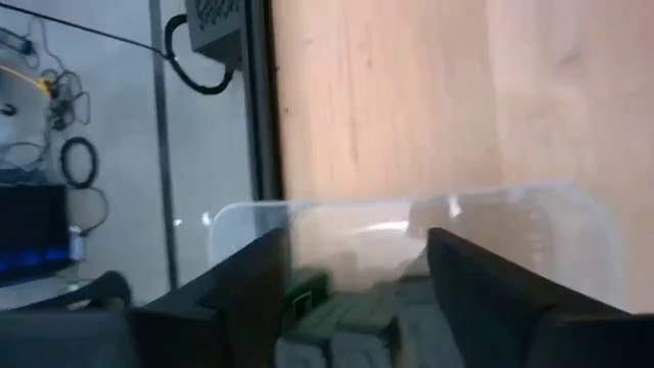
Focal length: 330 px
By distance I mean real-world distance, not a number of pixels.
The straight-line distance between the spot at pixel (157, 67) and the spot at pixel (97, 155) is 61 cm.
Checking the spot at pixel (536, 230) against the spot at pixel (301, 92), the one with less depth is the spot at pixel (536, 230).
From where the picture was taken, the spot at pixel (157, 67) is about 150 cm away.
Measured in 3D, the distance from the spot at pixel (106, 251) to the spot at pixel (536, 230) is 200 cm.
